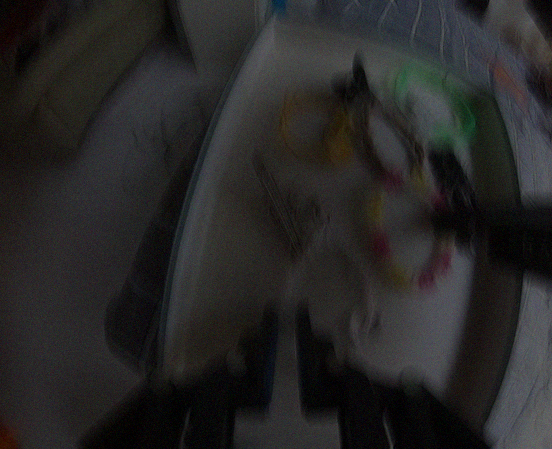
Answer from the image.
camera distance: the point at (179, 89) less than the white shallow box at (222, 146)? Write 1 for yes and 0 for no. 0
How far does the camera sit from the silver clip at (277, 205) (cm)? I'd say 13.7 centimeters.
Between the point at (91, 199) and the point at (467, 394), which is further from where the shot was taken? The point at (91, 199).
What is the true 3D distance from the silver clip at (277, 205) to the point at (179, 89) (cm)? Roughly 99.2 centimeters in a straight line.
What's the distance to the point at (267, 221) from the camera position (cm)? Somewhere near 14.3 centimeters.
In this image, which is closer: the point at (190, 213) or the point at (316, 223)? The point at (190, 213).
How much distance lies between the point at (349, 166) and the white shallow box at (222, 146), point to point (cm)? I'd say 7.9 centimeters.
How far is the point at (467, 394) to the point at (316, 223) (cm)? 17.7 centimeters
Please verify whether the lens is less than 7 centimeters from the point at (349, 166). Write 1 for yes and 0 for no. 0
